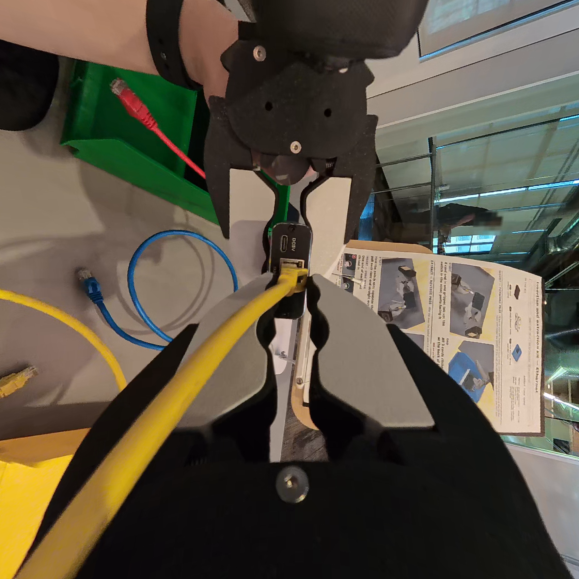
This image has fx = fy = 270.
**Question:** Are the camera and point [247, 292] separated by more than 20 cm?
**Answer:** nope

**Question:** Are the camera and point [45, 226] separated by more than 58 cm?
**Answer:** nope

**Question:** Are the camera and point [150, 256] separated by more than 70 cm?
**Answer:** nope

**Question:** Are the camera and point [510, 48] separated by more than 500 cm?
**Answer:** nope

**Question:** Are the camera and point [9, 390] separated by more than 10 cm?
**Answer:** yep

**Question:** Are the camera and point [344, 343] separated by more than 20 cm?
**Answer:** nope

